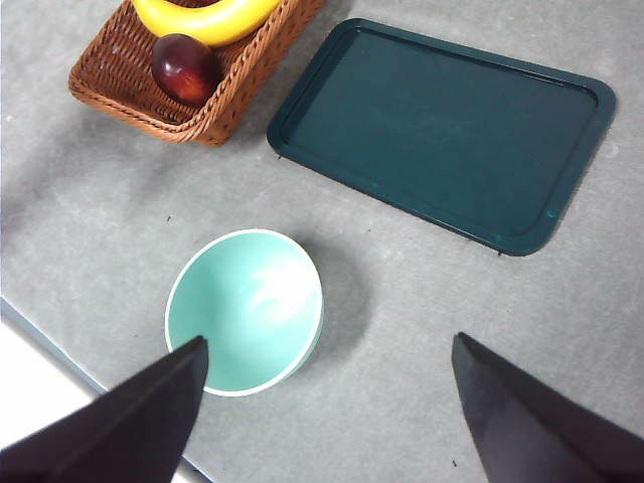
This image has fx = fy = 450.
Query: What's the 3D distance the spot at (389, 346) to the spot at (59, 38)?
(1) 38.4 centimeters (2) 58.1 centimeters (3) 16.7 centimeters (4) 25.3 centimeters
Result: (2)
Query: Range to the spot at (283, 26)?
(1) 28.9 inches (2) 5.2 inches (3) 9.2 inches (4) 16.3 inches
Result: (4)
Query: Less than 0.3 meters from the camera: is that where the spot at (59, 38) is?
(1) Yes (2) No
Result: (2)
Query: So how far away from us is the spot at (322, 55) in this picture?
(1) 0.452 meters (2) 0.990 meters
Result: (1)
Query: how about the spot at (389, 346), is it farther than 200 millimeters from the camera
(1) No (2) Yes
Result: (2)
